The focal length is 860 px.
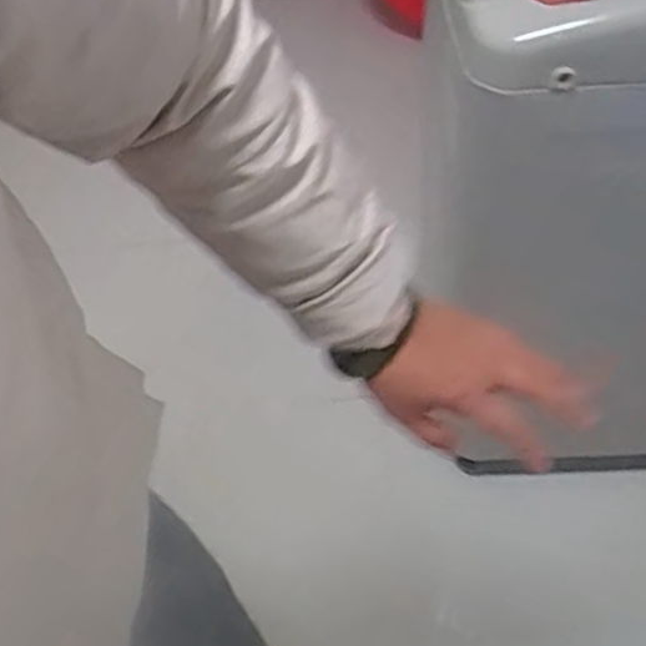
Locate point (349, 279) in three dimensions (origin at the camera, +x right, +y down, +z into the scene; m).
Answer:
(0.015, -0.025, 0.493)

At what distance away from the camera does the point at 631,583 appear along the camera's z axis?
1249mm

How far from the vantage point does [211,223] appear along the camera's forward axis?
462 mm

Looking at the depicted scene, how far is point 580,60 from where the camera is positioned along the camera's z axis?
0.692 m

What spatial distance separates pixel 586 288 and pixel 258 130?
1.836 feet

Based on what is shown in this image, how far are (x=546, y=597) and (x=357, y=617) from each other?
0.272 metres

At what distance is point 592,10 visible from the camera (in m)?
0.673

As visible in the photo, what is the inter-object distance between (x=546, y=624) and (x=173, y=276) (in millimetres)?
743

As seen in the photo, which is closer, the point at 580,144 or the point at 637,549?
the point at 580,144

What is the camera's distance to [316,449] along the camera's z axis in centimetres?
132.9

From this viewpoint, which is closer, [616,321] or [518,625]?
[616,321]

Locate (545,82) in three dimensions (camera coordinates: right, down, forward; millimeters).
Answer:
(186, -201, 705)

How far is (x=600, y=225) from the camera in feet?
2.652

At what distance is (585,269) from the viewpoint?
0.871 metres

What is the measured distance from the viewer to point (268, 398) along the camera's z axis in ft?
4.356

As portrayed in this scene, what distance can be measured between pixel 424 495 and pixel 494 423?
795 millimetres

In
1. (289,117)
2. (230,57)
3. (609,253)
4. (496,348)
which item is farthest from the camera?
(609,253)

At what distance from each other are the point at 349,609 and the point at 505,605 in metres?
0.223

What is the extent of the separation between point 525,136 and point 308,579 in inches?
30.52

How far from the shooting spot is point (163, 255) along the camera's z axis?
132.4cm

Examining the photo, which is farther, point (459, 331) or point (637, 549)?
point (637, 549)

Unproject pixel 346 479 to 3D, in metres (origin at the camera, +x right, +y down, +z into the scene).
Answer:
(0.035, 0.237, 1.325)

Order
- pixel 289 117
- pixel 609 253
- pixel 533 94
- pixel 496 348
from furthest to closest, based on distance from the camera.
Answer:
pixel 609 253
pixel 533 94
pixel 496 348
pixel 289 117
